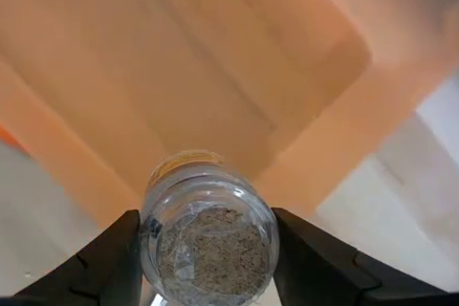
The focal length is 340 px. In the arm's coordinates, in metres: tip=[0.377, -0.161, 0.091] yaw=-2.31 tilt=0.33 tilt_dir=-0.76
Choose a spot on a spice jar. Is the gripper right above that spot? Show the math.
Spice jar: pixel (211, 245)
Spot straight below the gripper: (212, 227)
Gap right in the image ≈ -0.002 m
Gap up in the image ≈ -0.001 m
Image right, in the arm's axes = (cos(yaw), sin(yaw)) = (cos(-2.31), sin(-2.31)) = (-0.674, -0.739)
Image up, in the arm's axes = (-sin(yaw), cos(yaw)) = (0.739, -0.674)
Move = gap right * image right + gap up * image up = -0.002 * (-0.674, -0.739) + (-0.001) * (0.739, -0.674) = (0.001, 0.002) m
Goal = tip + move = (0.377, -0.161) + (0.001, 0.002) = (0.378, -0.159) m
Distance to move = sqrt(0.001^2 + 0.002^2) = 0.002 m
Lined up (within 0.02 m)? 0.002 < 0.02, so yes
